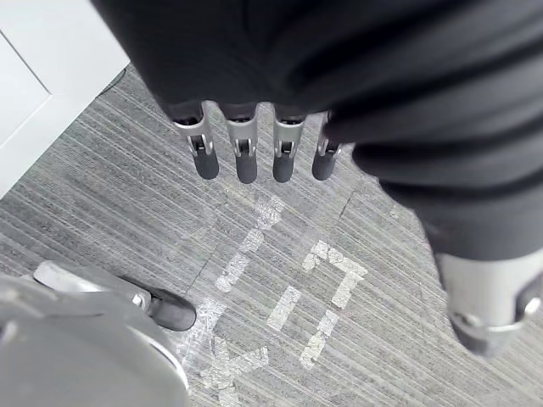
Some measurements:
> Tell me the distance from the viewpoint to pixel (335,99). A rough figure will do. Reply in plain English.
About 68 mm.
> Please tell me whether pixel (362,354) or pixel (147,364) is farther from the camera. Reply in plain English.
Pixel (362,354) is the farther one.
> Find the difference in distance from the camera, pixel (87,253) versus pixel (379,173). A rough figure will do. Reply in plain English.
by 457 mm
